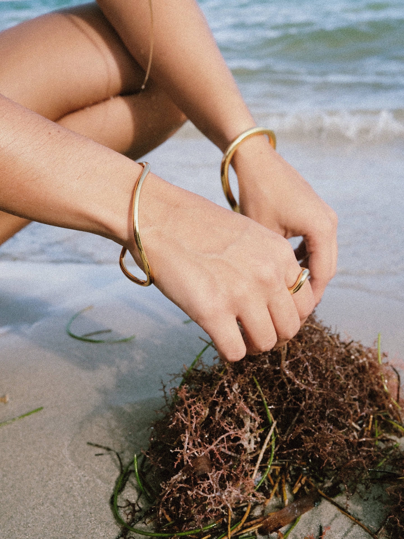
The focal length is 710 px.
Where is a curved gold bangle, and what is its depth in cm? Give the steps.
Location: (137, 234)
Endpoints: (137, 284), (139, 163)
Size in the image = sqrt((139 - 137)^2 + (284 - 163)^2) = 121 px
Actual size ≈ 6.4 cm
Distance = focal length * actual size / size in the image = 710 * 6.4 / 121 = 37.6 cm
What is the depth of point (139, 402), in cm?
49.7
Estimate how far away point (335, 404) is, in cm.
42.4
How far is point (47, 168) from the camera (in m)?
0.373
